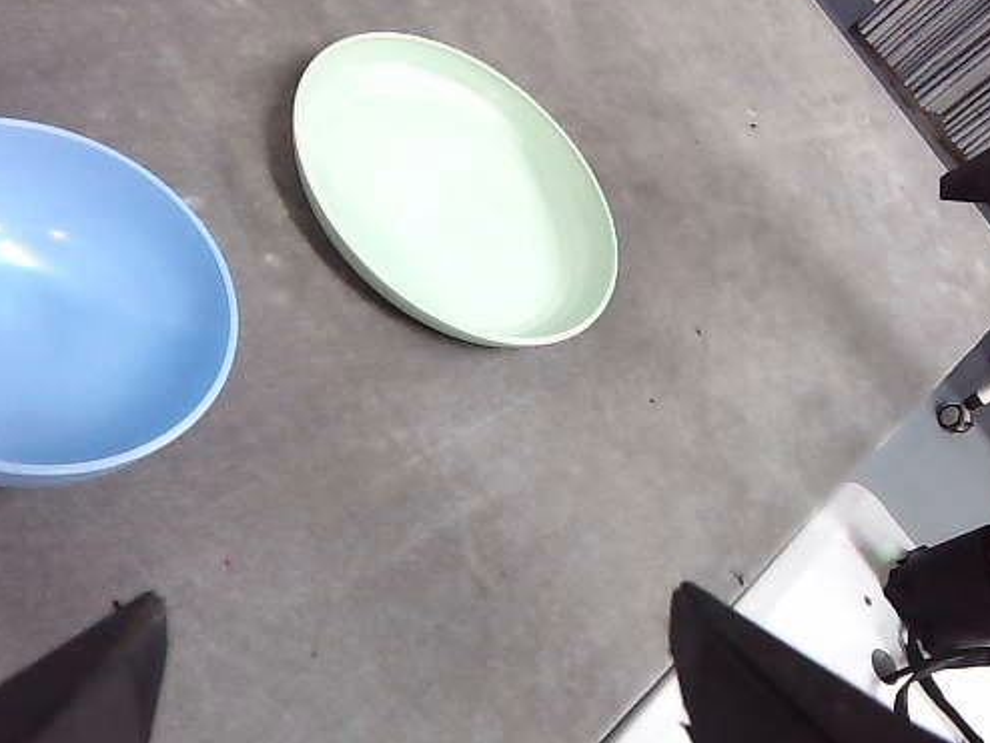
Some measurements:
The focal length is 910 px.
Pointing the fingers straight at the green plate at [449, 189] calls for a shift of 0.6 in right and 0.1 in up.
Relative to the gripper, the blue bowl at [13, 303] is on the left.
In the pointing direction, the distance still to close between the jaws and the blue bowl is 8.9 in.
Along where the gripper points, the separation between its tips and the green plate is 16.2 in.
